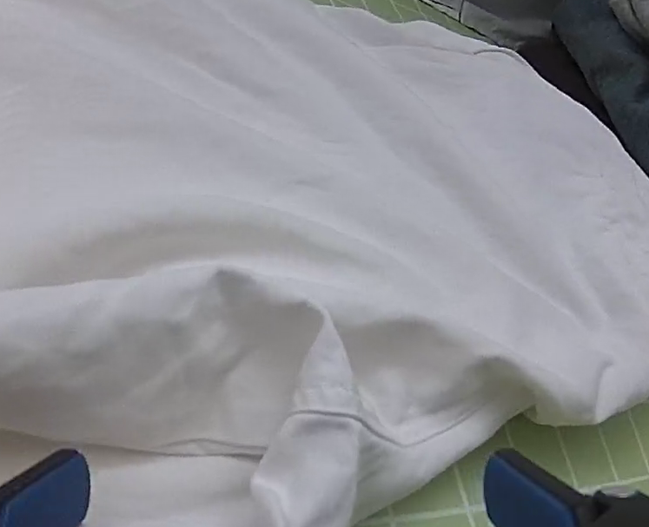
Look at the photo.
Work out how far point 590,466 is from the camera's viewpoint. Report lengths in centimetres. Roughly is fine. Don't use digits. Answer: Twenty-six centimetres.
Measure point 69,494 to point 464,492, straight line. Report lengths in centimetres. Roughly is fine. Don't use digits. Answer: Fifteen centimetres.
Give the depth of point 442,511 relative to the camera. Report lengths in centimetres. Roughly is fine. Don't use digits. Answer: Twenty-one centimetres.
